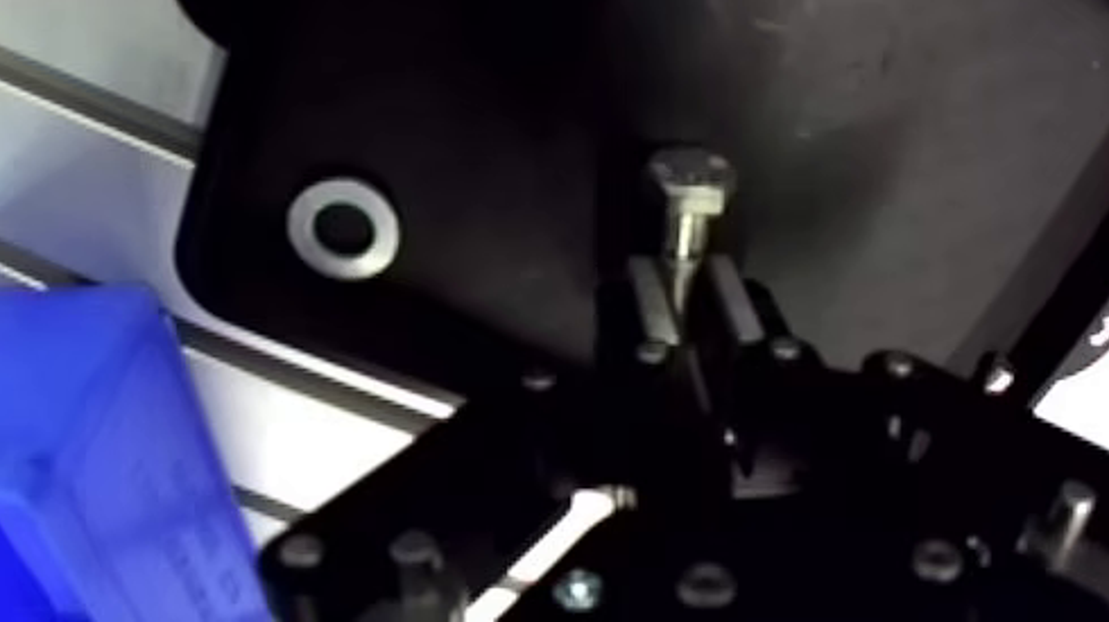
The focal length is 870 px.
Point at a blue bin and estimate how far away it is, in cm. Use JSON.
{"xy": [14, 485], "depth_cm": 12.5}
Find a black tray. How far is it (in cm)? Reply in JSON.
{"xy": [956, 87], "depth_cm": 16.3}
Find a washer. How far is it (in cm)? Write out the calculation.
Location: (331, 193)
Endpoints: (288, 229), (399, 229)
Size in pixels = 399 − 288 = 111 px
Physical size ≈ 2.4 cm
Distance = focal length × physical size / size in pixels = 870 × 2.4 / 111 = 18.8 cm
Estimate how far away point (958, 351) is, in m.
0.19
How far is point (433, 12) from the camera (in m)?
0.16
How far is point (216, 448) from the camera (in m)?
0.21
